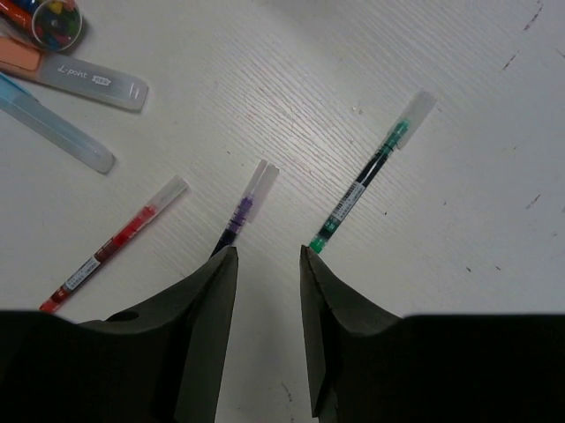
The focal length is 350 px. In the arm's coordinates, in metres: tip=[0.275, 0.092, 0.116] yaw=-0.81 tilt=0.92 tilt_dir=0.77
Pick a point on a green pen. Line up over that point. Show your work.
Green pen: pixel (420, 106)
Going straight down, the gripper lands at: (275, 244)
Offset right in the image ≈ 0.105 m
Offset up in the image ≈ 0.103 m
Image right, in the arm's axes = (cos(yaw), sin(yaw)) = (cos(-0.81), sin(-0.81)) = (0.689, -0.724)
Image up, in the arm's axes = (-sin(yaw), cos(yaw)) = (0.724, 0.689)
Move = offset right · image right + offset up · image up = 0.105 · (0.689, -0.724) + 0.103 · (0.724, 0.689) = (0.147, -0.005) m
Target = tip + move = (0.275, 0.092) + (0.147, -0.005) = (0.422, 0.087) m
Distance to move = √(0.147² + (-0.005)²) = 0.147 m
Lined up before the move (within 0.02 m)? 0.147 ≥ 0.02, so no
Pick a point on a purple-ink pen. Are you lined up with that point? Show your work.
Purple-ink pen: pixel (263, 178)
Going straight down, the gripper lands at: (275, 244)
Offset right in the image ≈ -0.009 m
Offset up in the image ≈ 0.049 m
Image right, in the arm's axes = (cos(yaw), sin(yaw)) = (cos(-0.81), sin(-0.81)) = (0.689, -0.724)
Image up, in the arm's axes = (-sin(yaw), cos(yaw)) = (0.724, 0.689)
Move = offset right · image right + offset up · image up = -0.009 · (0.689, -0.724) + 0.049 · (0.724, 0.689) = (0.029, 0.040) m
Target = tip + move = (0.275, 0.092) + (0.029, 0.040) = (0.304, 0.132) m
Distance to move = √(0.029² + 0.040²) = 0.049 m
Lined up (within 0.02 m)? 0.049 ≥ 0.02, so no
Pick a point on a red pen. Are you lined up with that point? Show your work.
Red pen: pixel (177, 185)
Going straight down, the gripper lands at: (275, 244)
Offset right in the image ≈ -0.070 m
Offset up in the image ≈ 0.041 m
Image right, in the arm's axes = (cos(yaw), sin(yaw)) = (cos(-0.81), sin(-0.81)) = (0.689, -0.724)
Image up, in the arm's axes = (-sin(yaw), cos(yaw)) = (0.724, 0.689)
Move = offset right · image right + offset up · image up = -0.070 · (0.689, -0.724) + 0.041 · (0.724, 0.689) = (-0.019, 0.079) m
Target = tip + move = (0.275, 0.092) + (-0.019, 0.079) = (0.256, 0.171) m
Distance to move = √((-0.019)² + 0.079²) = 0.081 m
Lined up (within 0.02 m)? 0.081 ≥ 0.02, so no
